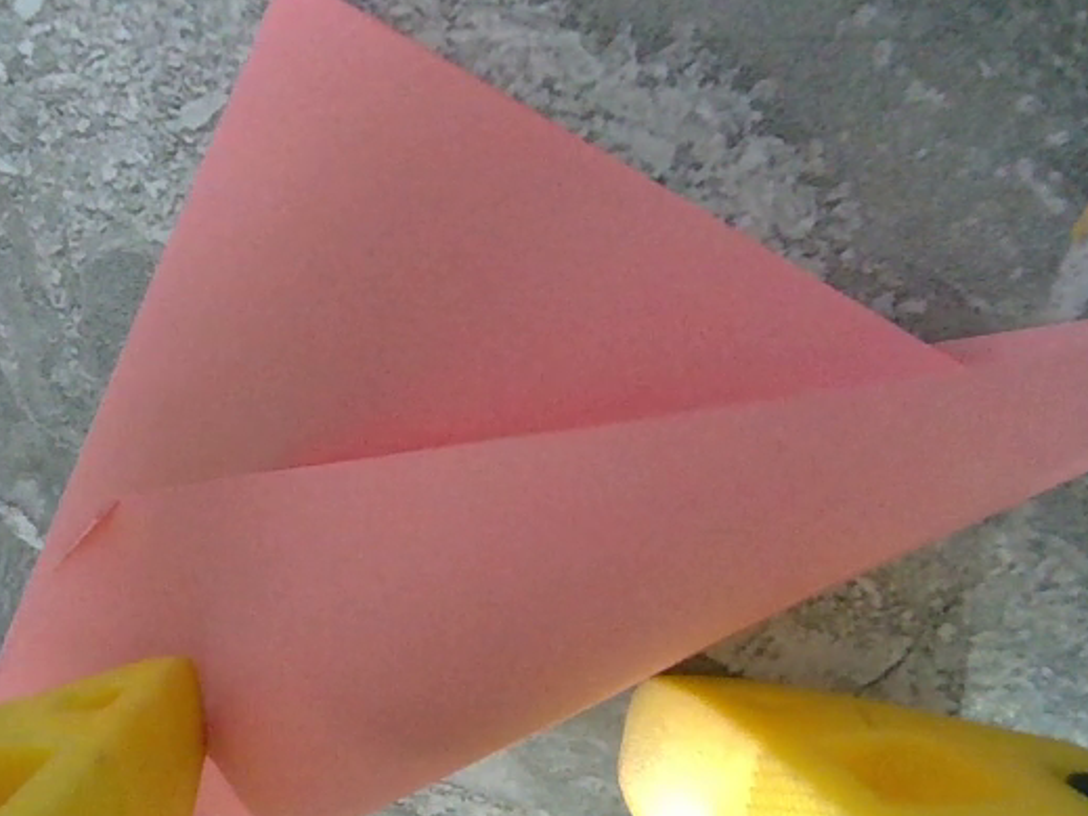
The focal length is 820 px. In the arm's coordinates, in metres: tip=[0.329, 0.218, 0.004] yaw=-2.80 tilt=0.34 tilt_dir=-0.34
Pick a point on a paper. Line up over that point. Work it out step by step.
Paper: pixel (497, 487)
Going straight down, the gripper lands at: (443, 692)
Error right in the image ≈ 0.007 m
Error up in the image ≈ 0.027 m
Image right, in the arm's axes = (cos(yaw), sin(yaw)) = (cos(-2.80), sin(-2.80)) = (-0.942, -0.335)
Image up, in the arm's axes = (-sin(yaw), cos(yaw)) = (0.335, -0.942)
Move = error right · image right + error up · image up = 0.007 · (-0.942, -0.335) + 0.027 · (0.335, -0.942) = (0.002, -0.028) m
Target = tip + move = (0.329, 0.218) + (0.002, -0.028) = (0.331, 0.190) m
Length of the move = √(0.002² + (-0.028)²) = 0.028 m
Lined up to begin with (within 0.02 m)? 0.028 ≥ 0.02, so no
